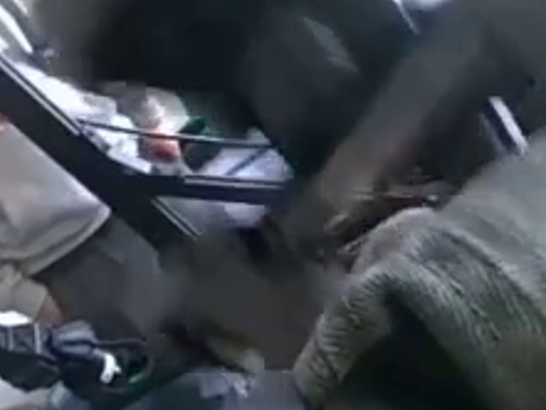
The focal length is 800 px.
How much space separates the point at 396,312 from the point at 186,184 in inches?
28.01

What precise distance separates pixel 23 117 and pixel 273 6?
0.590 m

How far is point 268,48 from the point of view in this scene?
204mm

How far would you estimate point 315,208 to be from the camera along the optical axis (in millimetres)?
213

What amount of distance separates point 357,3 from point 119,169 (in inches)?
24.43

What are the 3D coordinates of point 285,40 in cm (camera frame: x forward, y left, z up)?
(20.2, -0.3, 4.1)

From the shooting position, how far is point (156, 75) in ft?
0.650

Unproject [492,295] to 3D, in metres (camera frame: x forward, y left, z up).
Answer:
(0.109, -0.030, -0.012)

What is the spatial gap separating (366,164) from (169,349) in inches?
33.98

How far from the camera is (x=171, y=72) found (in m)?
0.199

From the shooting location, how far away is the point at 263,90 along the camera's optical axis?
0.679 feet

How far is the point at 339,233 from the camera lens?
0.691ft

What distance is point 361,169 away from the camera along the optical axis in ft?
0.668

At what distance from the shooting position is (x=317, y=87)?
20.2 centimetres

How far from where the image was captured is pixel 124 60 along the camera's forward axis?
7.55 inches

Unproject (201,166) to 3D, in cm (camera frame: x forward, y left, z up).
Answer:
(83.6, 7.6, 3.9)
